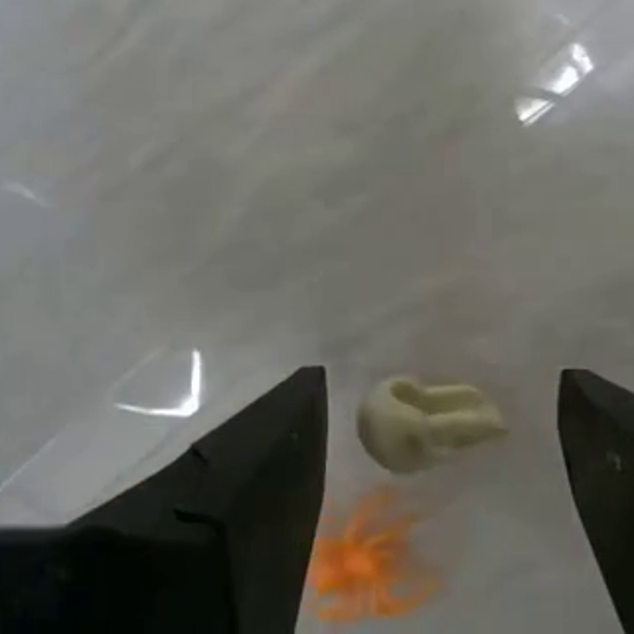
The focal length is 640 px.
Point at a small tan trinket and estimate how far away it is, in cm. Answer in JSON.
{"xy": [427, 423], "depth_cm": 11.4}
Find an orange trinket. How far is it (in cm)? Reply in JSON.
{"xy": [366, 559], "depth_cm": 13.0}
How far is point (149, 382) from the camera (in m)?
0.119
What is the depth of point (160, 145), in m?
0.105
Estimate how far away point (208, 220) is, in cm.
10.9
